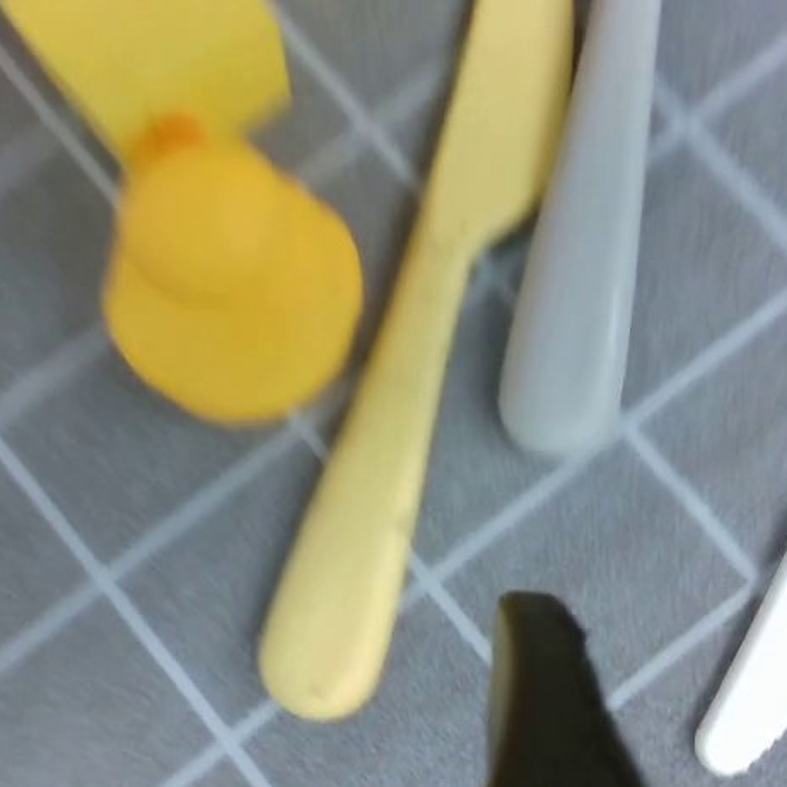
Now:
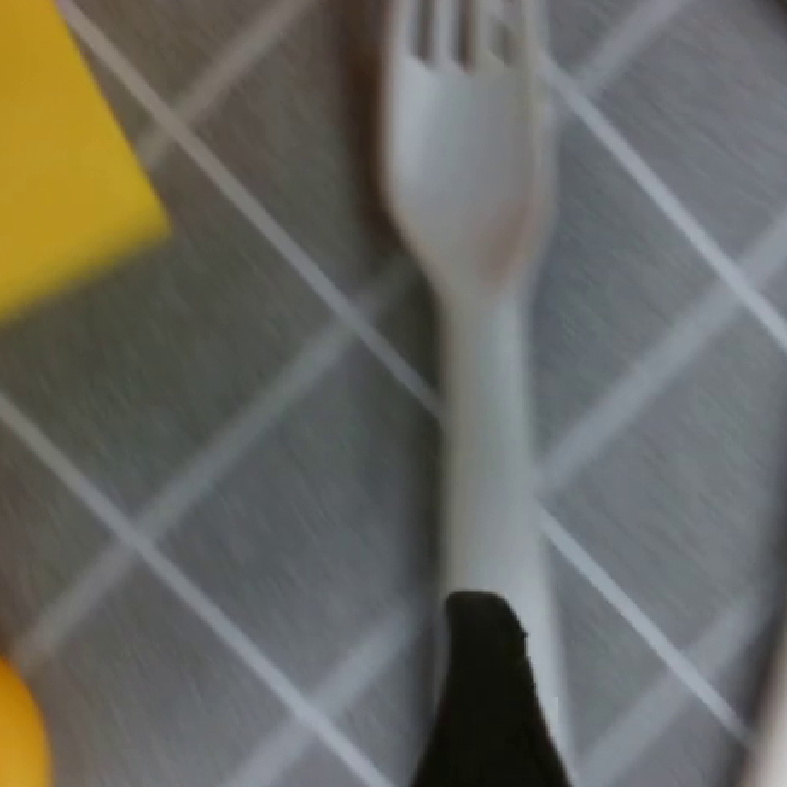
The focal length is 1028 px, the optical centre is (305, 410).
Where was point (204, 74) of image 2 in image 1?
out of view
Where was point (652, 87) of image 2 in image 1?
out of view
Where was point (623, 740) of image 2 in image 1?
[775, 319]
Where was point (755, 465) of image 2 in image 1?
out of view
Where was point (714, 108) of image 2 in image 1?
out of view
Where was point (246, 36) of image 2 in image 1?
out of view
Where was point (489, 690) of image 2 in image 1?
on the gripper
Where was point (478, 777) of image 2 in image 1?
on the gripper
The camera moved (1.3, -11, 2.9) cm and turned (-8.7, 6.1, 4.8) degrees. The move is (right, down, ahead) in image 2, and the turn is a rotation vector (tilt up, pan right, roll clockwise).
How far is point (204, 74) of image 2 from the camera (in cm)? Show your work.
Match in image 1: out of view, so can't triangulate
Depth ≈ 16.1 cm
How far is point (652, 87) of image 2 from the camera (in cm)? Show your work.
Match in image 1: out of view, so can't triangulate
Depth ≈ 16.6 cm
